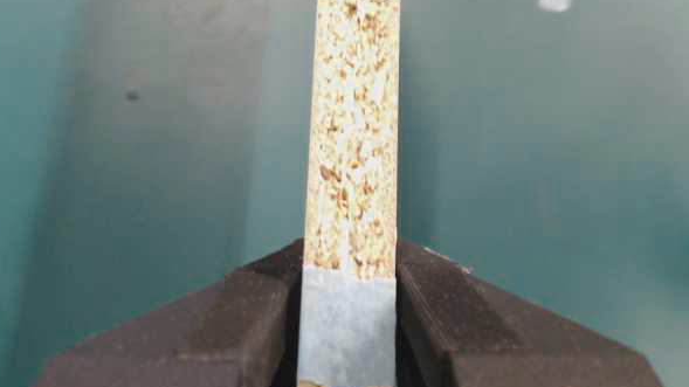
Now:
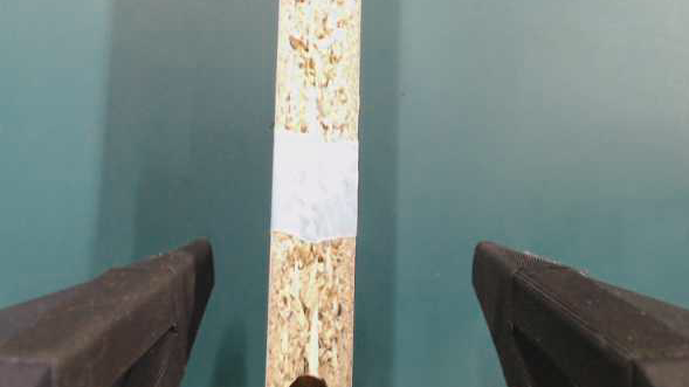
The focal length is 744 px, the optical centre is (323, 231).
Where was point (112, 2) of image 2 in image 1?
hidden
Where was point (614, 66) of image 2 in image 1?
out of view
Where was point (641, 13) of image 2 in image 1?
out of view
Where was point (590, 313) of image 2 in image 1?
on the gripper
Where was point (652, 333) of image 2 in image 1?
on the gripper
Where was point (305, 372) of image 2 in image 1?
out of view
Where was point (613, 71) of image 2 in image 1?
out of view
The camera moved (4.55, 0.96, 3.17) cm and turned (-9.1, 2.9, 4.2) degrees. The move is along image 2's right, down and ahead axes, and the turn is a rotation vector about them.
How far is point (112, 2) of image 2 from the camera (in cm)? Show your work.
In image 1: hidden, so can't triangulate
Depth by eye ≈ 18.4 cm
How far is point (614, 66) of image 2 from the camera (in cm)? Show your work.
In image 1: out of view, so can't triangulate
Depth by eye ≈ 19.1 cm
